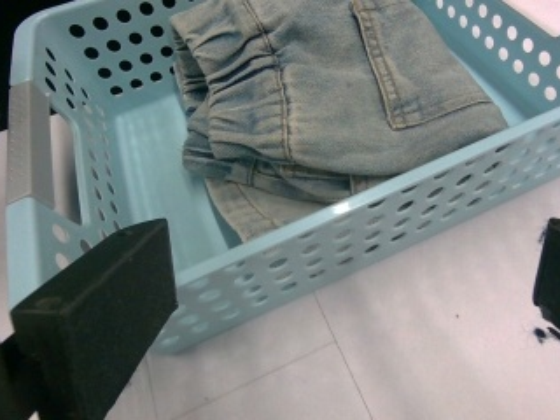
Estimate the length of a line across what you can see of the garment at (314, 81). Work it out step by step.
Real span: about 16.2 cm
Endpoints: (189, 135), (434, 30)
Span in the image = sqrt((434 - 189)^2 + (135 - 30)^2) = 267 px
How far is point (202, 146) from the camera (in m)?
0.22
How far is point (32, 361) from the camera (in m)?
0.06
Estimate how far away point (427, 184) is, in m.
0.15
